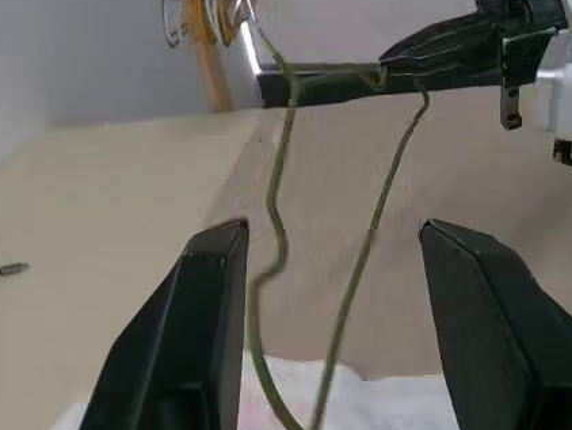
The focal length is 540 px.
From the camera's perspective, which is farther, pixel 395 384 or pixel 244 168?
pixel 244 168

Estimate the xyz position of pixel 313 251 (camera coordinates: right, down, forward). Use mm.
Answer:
(25, 33, 486)

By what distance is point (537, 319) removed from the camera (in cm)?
6.9

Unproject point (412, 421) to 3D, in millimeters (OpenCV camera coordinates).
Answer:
(74, 121, 316)

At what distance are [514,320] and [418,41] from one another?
0.990 ft

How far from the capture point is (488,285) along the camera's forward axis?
7.4 centimetres

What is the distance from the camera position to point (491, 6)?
0.320 metres

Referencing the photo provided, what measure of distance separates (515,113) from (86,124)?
2.543 feet

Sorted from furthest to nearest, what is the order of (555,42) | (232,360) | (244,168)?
(244,168)
(555,42)
(232,360)

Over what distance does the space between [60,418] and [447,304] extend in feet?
1.227

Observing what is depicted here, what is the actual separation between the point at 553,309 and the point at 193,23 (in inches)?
25.61

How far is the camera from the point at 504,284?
7.5cm

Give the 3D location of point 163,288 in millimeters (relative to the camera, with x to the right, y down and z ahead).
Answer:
(-17, 10, 76)

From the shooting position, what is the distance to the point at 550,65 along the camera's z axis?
272 millimetres

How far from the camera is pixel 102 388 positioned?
65mm

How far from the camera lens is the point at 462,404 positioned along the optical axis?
8.2 cm

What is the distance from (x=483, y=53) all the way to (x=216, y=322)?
307mm

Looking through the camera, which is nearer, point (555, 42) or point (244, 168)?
point (555, 42)

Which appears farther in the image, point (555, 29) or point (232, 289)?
point (555, 29)

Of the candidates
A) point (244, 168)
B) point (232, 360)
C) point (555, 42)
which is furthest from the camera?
point (244, 168)

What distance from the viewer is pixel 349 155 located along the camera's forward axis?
0.626 metres

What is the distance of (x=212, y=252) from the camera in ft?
0.265
